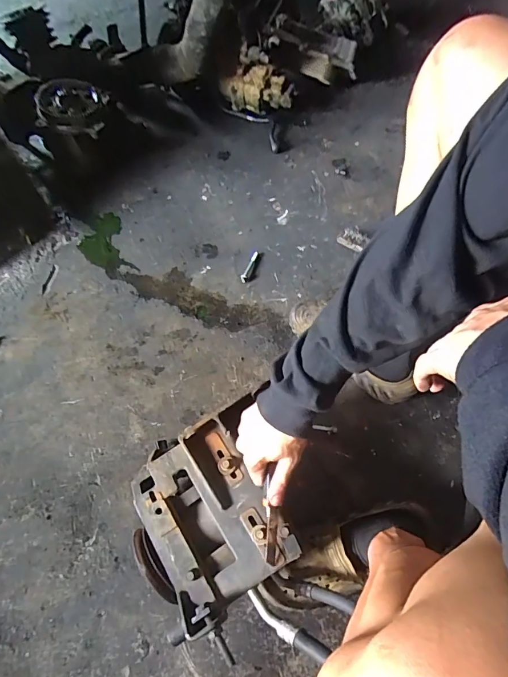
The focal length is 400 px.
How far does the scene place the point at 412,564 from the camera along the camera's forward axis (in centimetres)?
31.1

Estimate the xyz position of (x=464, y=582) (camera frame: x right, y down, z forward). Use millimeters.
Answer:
(119, 139, 204)

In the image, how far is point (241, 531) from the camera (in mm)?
509

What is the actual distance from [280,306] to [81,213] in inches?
23.99

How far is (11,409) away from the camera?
2.676 feet

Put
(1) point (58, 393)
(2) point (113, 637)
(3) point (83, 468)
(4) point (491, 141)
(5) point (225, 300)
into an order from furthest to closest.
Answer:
1. (5) point (225, 300)
2. (1) point (58, 393)
3. (3) point (83, 468)
4. (2) point (113, 637)
5. (4) point (491, 141)

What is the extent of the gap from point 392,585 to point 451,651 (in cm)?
12.5

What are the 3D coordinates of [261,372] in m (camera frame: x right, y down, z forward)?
(0.016, 0.077, 0.835)

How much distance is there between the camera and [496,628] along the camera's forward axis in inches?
6.65

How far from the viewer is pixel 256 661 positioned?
53.9 centimetres

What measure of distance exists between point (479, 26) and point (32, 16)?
1202 mm

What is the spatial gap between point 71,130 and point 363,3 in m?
1.034

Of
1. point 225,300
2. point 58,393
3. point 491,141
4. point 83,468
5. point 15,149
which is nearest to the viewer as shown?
point 491,141

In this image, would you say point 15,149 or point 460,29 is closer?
point 460,29

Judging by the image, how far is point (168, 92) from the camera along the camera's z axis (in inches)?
52.16

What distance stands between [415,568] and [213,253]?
0.863 metres

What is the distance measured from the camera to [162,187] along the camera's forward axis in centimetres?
114.5

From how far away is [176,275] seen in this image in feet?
3.255

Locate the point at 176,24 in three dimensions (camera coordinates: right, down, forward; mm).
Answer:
(-216, -865, 1288)

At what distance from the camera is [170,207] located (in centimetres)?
113.1

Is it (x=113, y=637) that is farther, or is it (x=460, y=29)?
(x=113, y=637)

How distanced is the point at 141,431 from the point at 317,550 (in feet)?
1.319
